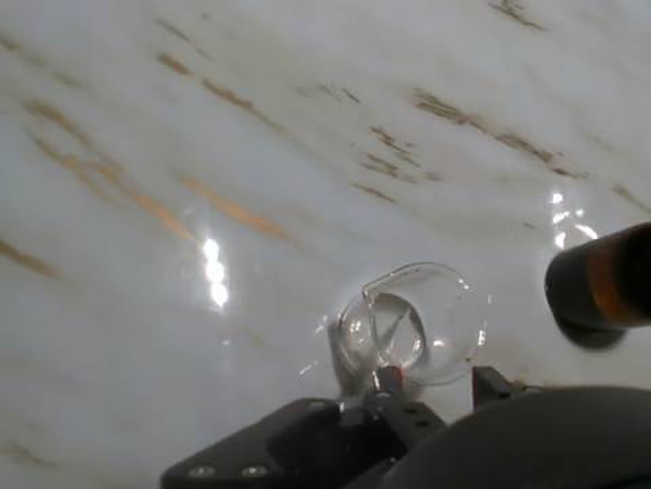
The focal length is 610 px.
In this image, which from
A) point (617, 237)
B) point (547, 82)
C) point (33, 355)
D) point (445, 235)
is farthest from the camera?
point (547, 82)

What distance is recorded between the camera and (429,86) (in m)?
0.400

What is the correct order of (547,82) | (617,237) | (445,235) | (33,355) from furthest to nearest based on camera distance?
(547,82)
(445,235)
(617,237)
(33,355)

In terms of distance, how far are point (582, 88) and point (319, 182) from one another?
206 mm

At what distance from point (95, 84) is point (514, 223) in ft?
0.872

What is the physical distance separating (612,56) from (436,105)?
149 millimetres

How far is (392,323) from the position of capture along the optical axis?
1.172 feet

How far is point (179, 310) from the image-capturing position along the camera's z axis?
1.093 feet

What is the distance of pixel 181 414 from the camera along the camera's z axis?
322 millimetres

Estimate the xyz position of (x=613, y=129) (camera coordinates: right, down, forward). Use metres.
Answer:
(0.201, -0.080, 0.428)

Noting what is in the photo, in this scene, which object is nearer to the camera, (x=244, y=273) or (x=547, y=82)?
(x=244, y=273)

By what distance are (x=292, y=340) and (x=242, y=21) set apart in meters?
0.196

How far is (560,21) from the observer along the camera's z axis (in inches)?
17.23

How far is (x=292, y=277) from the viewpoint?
1.153 feet

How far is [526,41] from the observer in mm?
426

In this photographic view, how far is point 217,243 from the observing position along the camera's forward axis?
0.345 meters

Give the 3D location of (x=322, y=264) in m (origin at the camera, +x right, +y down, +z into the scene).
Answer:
(-0.002, 0.011, 0.357)

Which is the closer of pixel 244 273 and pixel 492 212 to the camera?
pixel 244 273

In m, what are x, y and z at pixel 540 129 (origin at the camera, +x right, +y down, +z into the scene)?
(0.145, -0.077, 0.413)

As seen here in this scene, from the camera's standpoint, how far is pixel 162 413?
32.1cm

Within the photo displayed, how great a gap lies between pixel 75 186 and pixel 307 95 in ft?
0.473

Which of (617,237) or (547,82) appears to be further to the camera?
(547,82)

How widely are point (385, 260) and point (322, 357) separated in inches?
2.76
